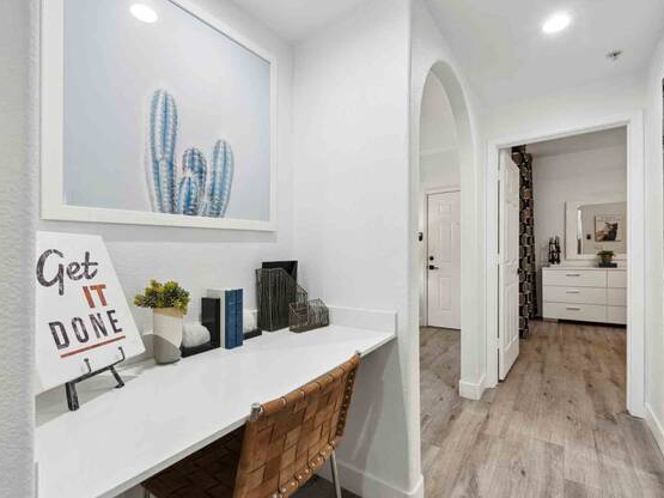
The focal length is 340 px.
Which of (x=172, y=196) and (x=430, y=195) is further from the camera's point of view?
(x=430, y=195)

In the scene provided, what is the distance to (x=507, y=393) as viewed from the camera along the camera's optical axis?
99.4 inches

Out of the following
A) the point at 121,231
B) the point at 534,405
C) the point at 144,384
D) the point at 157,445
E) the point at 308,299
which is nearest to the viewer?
the point at 157,445

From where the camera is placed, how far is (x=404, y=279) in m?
1.49

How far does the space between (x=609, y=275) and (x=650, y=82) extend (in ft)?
11.0

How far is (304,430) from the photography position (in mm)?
960

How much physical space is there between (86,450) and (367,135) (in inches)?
57.9

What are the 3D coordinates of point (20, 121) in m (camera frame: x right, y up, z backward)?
(-0.38, 0.16, -0.45)

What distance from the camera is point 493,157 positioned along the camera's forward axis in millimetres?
2673

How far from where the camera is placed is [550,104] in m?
2.53

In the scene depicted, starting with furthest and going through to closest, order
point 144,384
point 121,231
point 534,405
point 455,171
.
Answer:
point 455,171 > point 534,405 > point 121,231 > point 144,384

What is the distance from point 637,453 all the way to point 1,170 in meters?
2.77

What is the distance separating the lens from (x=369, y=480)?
1.55 metres

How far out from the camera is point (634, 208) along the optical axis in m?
2.15

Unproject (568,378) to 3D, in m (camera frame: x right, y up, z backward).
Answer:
(2.04, -1.11, -2.76)

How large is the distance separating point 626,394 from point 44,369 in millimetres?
3388

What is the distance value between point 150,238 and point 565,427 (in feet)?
8.35

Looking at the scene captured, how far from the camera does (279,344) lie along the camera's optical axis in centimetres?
144

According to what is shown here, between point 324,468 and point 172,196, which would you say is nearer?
point 172,196

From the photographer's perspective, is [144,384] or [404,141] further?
[404,141]

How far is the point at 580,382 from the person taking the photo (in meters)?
2.69

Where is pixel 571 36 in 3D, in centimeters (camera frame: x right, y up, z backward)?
(142, 126, -190)

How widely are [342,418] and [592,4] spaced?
2.31 meters
